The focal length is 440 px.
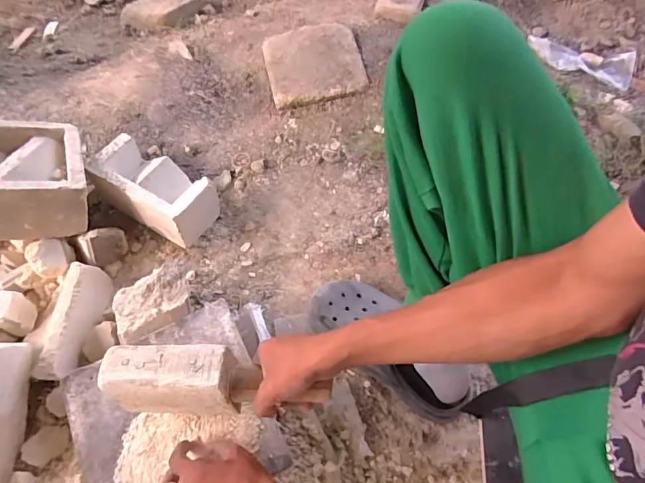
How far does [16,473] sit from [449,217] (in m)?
0.638

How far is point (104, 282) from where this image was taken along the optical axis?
70.9cm

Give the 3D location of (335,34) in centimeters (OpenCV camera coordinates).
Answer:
(2.8, -44.3, 94.7)

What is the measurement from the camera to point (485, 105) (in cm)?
37.1

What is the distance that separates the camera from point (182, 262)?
777 mm

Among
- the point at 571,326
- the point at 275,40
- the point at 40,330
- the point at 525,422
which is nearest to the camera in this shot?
the point at 571,326

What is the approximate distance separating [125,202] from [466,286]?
59.0 centimetres

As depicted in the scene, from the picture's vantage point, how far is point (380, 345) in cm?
42.4

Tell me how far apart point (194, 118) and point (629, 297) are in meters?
0.830

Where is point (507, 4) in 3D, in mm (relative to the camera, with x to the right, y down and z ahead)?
(456, -583, 1086)

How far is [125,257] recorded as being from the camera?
76.6cm

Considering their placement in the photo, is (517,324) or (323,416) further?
(323,416)

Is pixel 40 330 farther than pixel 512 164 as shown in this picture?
Yes

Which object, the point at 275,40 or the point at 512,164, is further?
the point at 275,40

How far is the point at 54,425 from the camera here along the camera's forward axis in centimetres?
61.9

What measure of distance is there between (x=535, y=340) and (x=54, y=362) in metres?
0.600

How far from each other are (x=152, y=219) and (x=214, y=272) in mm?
135

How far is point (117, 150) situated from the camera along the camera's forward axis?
30.14 inches

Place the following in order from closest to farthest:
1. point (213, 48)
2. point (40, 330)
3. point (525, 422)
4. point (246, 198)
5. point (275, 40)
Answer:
point (525, 422) → point (40, 330) → point (246, 198) → point (275, 40) → point (213, 48)

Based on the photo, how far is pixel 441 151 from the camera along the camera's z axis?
15.62 inches

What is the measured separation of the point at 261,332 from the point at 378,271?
0.219 m

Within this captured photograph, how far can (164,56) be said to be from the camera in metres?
1.033

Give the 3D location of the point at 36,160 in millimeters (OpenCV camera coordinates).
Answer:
(-455, -129, 703)
